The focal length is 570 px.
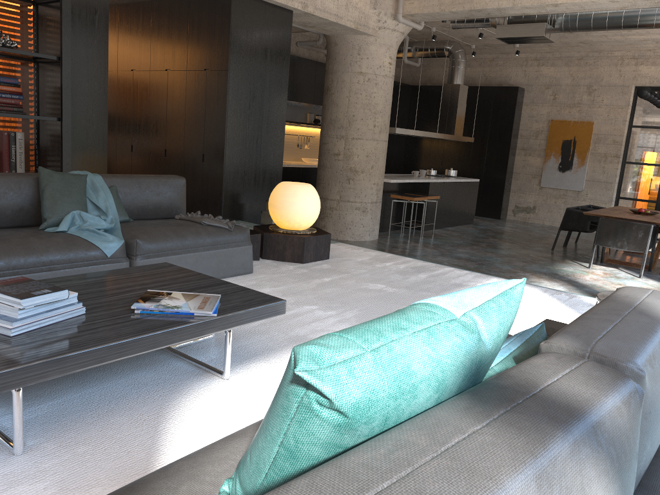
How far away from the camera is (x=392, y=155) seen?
14.3m

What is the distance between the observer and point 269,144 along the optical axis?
7.12m

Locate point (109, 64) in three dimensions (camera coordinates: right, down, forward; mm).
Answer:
(-2999, -2498, 7788)

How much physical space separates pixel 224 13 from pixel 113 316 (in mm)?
5047

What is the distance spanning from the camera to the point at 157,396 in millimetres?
2233

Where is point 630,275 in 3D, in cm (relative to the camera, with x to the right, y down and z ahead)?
(418, 39, 797)

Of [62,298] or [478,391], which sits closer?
[478,391]

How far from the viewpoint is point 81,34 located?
196 inches

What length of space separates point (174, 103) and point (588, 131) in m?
9.21

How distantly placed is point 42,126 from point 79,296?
365 cm

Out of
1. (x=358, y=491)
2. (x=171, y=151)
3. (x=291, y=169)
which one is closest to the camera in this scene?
(x=358, y=491)

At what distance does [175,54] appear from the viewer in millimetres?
6923

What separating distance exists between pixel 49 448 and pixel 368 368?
1.49 metres

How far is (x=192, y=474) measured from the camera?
1.12 m

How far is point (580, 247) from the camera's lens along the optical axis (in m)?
10.2

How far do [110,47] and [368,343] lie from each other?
318 inches

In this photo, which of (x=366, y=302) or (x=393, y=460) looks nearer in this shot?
(x=393, y=460)

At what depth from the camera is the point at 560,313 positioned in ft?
13.0

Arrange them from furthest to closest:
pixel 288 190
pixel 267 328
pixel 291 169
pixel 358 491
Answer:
1. pixel 291 169
2. pixel 288 190
3. pixel 267 328
4. pixel 358 491

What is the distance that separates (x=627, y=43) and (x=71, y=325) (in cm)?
1192

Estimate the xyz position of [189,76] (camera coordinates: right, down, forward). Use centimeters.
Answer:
(-168, -204, 681)

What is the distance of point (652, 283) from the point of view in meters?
7.57

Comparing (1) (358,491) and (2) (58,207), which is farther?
(2) (58,207)
